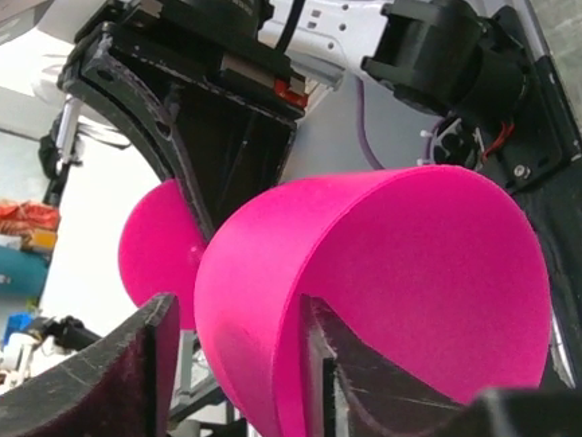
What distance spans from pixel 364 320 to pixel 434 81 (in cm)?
35.2

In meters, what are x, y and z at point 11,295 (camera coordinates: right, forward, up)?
(-1.321, 2.672, -0.361)

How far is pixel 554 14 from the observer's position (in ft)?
1.77

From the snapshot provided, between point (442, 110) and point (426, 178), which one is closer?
point (426, 178)

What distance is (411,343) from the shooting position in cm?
16.9

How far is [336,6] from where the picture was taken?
503 millimetres

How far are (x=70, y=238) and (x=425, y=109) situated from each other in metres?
2.54

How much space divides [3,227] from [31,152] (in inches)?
27.26

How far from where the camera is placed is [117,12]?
0.24 metres

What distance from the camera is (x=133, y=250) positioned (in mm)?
265

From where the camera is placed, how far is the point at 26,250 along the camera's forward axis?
8.918ft

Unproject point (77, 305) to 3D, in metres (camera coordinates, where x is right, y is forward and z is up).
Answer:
(-0.982, 2.617, -0.401)

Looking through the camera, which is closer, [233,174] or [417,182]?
[417,182]

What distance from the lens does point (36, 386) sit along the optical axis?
8.3 cm

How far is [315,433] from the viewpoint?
103 millimetres

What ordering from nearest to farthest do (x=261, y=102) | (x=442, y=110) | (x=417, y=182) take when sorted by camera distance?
(x=417, y=182), (x=261, y=102), (x=442, y=110)

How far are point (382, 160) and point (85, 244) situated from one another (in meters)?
2.35

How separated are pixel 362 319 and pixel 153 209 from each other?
0.14 metres

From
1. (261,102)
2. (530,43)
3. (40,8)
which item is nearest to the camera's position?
(40,8)

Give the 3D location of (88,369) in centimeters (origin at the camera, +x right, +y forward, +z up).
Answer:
(-3.2, 8.9, -2.4)

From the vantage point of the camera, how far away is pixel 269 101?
26.7cm

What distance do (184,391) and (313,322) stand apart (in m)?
0.95

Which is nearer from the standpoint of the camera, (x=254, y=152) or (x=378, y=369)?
(x=378, y=369)
